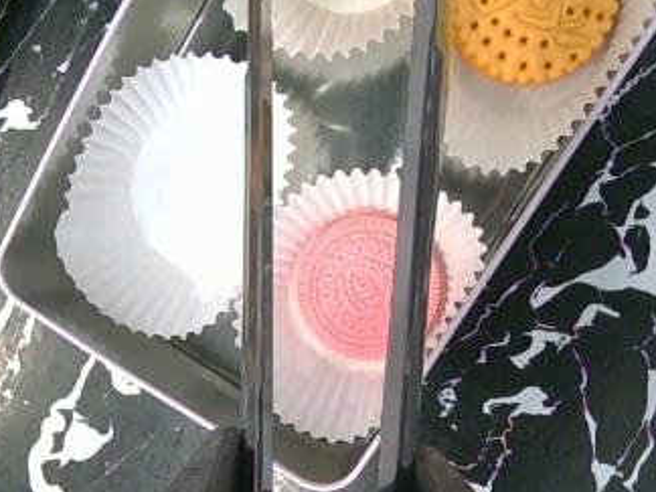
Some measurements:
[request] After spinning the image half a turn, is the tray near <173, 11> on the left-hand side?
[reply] no
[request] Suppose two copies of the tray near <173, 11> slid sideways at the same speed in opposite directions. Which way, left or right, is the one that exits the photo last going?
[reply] right
